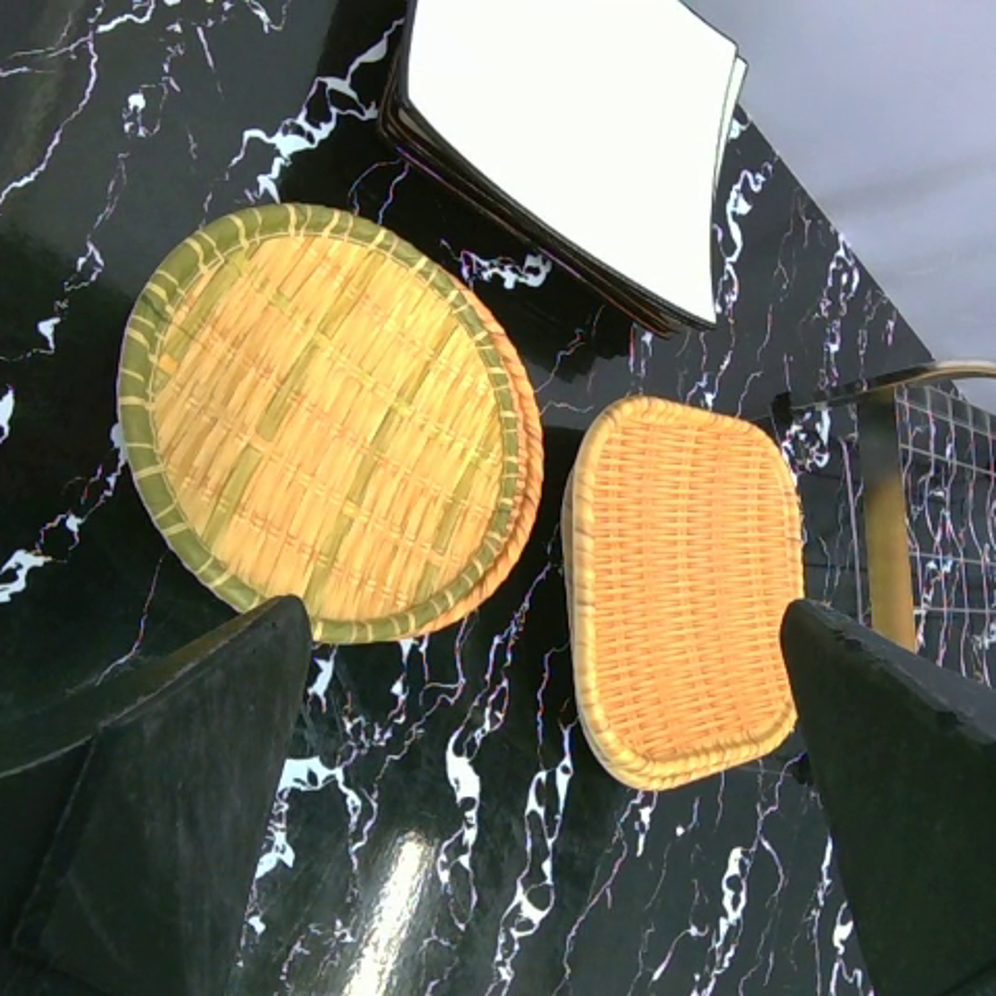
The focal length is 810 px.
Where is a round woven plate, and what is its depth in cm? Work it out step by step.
Location: (330, 420)
Edges: (143, 292), (508, 566)
Size in the image = sqrt((508 - 143)^2 + (566 - 292)^2) = 456 px
Physical size: about 19.0 cm
Distance from the camera = focal length * physical size / size in the image = 810 * 19.0 / 456 = 33.8 cm
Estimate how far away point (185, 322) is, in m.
0.289
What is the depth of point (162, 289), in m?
0.281
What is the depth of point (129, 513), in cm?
30.2
